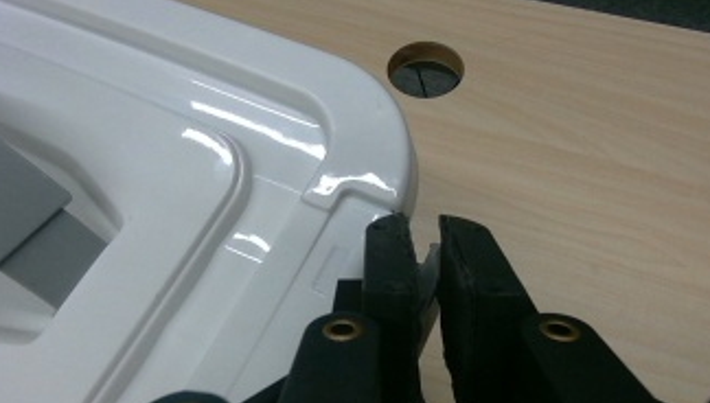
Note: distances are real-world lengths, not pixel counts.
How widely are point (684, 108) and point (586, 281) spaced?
134 mm

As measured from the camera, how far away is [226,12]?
1.182ft

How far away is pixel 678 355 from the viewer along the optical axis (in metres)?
0.208

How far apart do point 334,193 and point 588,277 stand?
0.549 feet

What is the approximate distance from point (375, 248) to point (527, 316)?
29mm

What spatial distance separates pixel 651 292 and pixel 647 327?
0.061 feet

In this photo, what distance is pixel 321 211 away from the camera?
4.80 inches

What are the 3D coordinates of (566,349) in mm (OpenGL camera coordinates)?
(29, -20, -63)

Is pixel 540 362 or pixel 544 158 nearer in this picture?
pixel 540 362

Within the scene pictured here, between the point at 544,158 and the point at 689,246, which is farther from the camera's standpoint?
the point at 544,158

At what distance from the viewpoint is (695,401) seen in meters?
0.198

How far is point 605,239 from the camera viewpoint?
0.240 m

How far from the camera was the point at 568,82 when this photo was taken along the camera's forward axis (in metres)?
0.294

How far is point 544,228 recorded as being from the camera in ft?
0.811

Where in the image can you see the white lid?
(141,268)

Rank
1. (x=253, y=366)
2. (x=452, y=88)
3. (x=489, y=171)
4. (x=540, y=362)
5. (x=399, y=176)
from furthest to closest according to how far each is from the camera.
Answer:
1. (x=452, y=88)
2. (x=489, y=171)
3. (x=399, y=176)
4. (x=253, y=366)
5. (x=540, y=362)

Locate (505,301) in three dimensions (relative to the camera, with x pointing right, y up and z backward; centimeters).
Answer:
(2.3, -1.5, -7.2)

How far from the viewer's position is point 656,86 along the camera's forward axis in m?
0.286
